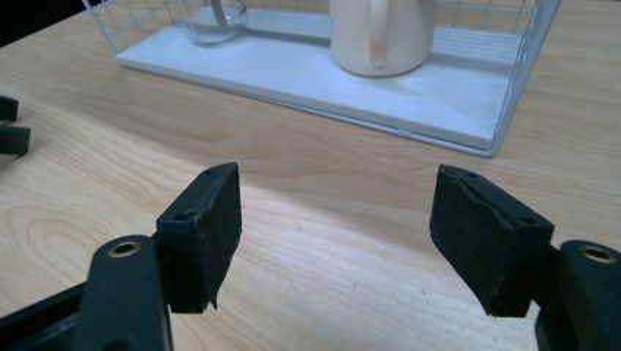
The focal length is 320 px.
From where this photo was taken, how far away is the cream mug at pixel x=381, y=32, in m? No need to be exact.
0.20
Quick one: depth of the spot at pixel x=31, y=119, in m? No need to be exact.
0.32
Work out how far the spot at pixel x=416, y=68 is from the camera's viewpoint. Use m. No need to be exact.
0.26
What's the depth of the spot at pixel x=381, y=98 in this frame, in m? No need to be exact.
0.24
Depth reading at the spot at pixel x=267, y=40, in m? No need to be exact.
0.33
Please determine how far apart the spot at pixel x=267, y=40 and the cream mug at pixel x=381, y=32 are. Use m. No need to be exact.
0.17
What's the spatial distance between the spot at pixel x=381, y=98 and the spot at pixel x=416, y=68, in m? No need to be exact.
0.05
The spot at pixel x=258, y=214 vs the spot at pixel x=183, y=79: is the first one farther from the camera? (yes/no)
no
